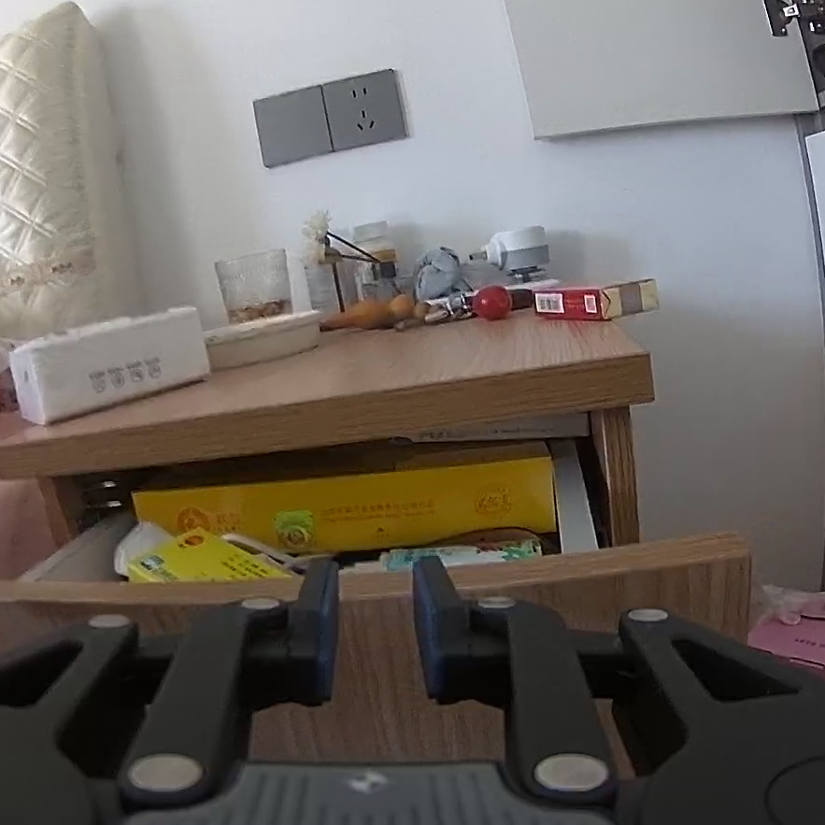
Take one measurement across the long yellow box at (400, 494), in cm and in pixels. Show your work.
Actual size ≈ 27.3 cm
Edge pixels: (136, 514), (553, 484)
Size in pixels = √((553 - 136)² + (514 - 484)²) = 418 px
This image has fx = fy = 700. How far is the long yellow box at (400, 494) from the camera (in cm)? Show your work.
Distance from the camera = focal length · actual size / size in pixels = 700 · 27.3 / 418 = 45.7 cm
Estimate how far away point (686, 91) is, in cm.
66.4
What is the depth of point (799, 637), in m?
0.560
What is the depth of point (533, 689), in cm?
7.3
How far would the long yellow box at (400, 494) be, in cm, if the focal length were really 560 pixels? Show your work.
Distance from the camera = focal length · actual size / size in pixels = 560 · 27.3 / 418 = 36.6 cm
